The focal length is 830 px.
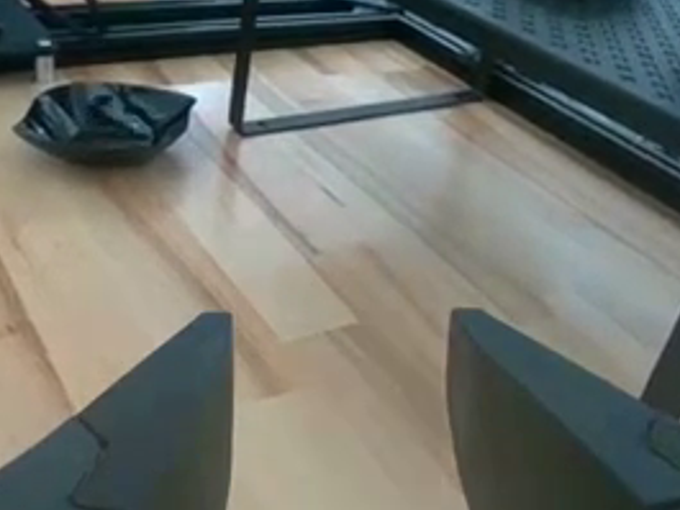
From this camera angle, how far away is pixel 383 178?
0.501 meters

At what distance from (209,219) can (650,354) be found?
8.79 inches

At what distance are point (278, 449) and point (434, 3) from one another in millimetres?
193

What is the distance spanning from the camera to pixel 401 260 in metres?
0.432

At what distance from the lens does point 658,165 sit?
0.537 metres

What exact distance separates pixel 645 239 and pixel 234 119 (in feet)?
0.829

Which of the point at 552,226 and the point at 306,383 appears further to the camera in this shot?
the point at 552,226

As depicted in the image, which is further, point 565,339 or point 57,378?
point 565,339

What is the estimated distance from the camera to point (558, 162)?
562 millimetres

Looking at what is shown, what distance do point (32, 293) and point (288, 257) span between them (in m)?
0.125

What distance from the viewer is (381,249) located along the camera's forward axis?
1.427 ft

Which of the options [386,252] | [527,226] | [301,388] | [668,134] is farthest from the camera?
[527,226]

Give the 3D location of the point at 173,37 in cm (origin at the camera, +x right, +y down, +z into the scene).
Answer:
(-12.4, -16.1, 60.0)

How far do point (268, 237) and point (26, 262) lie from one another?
12.0 cm

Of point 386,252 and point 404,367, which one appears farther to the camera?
point 386,252

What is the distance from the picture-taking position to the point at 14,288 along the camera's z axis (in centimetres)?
35.7

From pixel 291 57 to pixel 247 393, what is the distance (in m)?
0.374

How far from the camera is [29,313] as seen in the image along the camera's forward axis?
34.6 cm

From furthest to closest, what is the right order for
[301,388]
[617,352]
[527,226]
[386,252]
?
[527,226], [386,252], [617,352], [301,388]

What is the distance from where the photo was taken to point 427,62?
67.7cm

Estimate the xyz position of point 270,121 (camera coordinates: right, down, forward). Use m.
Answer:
(-0.046, -0.087, 0.536)

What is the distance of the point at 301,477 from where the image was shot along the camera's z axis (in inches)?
11.86

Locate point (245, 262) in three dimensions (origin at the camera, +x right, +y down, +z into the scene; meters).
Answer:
(-0.047, 0.003, 0.405)
